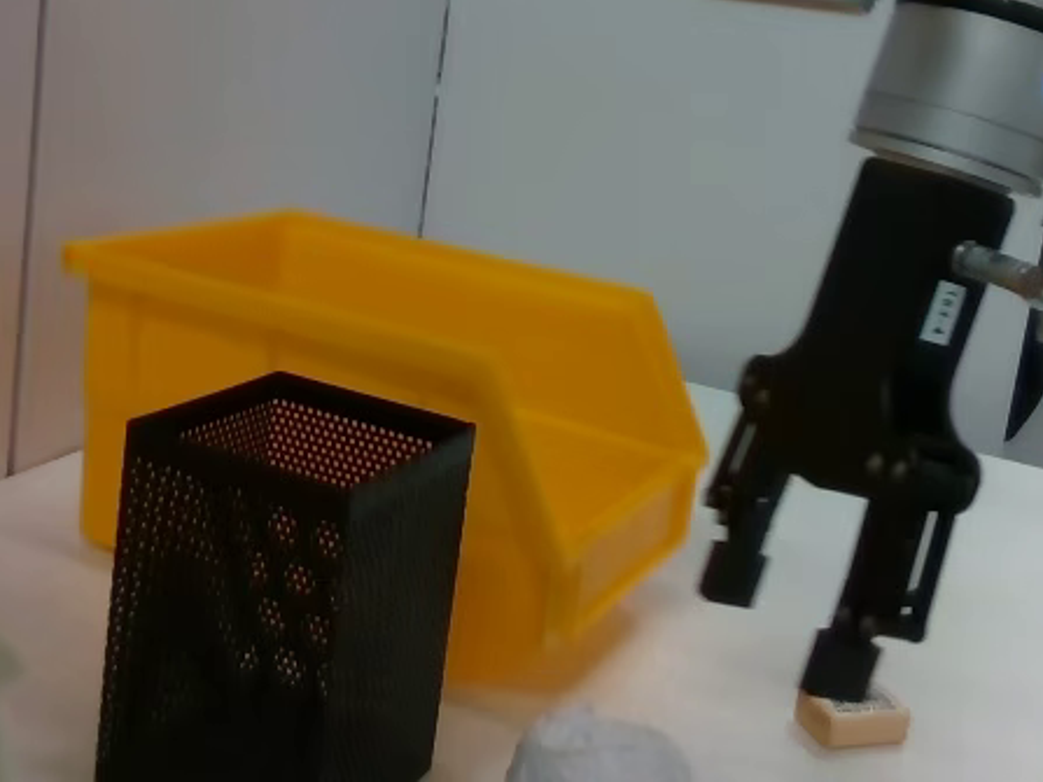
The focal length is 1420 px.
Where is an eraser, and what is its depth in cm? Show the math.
Location: (876, 722)
Edge pixels: (799, 722), (908, 715)
Size in the image = √((908 - 799)² + (722 - 715)²) = 109 px
Actual size ≈ 3.6 cm
Depth = focal length × actual size / size in the image = 1420 × 3.6 / 109 = 46.9 cm
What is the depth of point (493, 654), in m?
0.48
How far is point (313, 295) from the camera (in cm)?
63.2
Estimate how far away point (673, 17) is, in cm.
91.1
